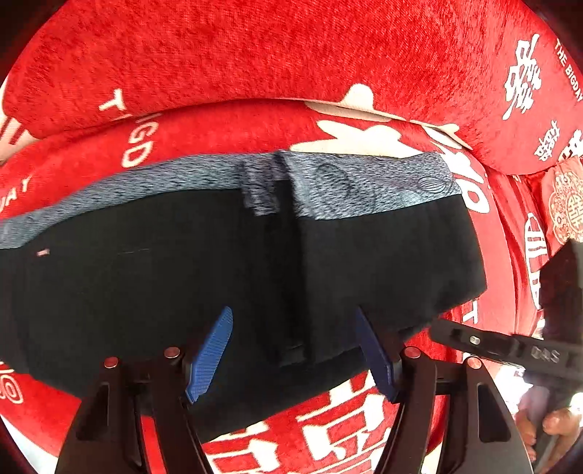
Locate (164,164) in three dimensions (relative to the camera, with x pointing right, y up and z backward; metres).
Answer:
(-0.097, 0.062, -0.140)

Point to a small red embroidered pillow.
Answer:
(565, 204)

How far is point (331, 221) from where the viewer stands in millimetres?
151

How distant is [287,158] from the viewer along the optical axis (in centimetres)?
14.9

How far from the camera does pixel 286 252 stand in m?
0.144

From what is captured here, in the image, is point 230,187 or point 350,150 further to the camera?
point 350,150

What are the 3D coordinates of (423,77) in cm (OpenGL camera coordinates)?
(14.6, 19.2, -16.7)

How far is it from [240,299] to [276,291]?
0.089 feet

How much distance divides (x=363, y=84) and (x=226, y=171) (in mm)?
173

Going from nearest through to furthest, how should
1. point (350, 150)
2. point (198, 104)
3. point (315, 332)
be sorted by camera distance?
point (315, 332)
point (198, 104)
point (350, 150)

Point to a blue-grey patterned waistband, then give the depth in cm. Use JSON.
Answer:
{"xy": [361, 190], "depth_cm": 15.7}

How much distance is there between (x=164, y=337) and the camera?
0.428 ft

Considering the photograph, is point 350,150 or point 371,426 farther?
point 350,150

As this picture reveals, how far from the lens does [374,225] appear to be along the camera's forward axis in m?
0.159

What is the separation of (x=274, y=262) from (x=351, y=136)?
0.182m

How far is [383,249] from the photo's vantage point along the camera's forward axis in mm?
158

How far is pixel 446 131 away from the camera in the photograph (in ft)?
0.955

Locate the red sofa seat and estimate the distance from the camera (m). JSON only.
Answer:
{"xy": [357, 434], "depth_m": 0.156}

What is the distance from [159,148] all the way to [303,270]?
0.184m

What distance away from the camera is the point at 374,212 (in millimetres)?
159
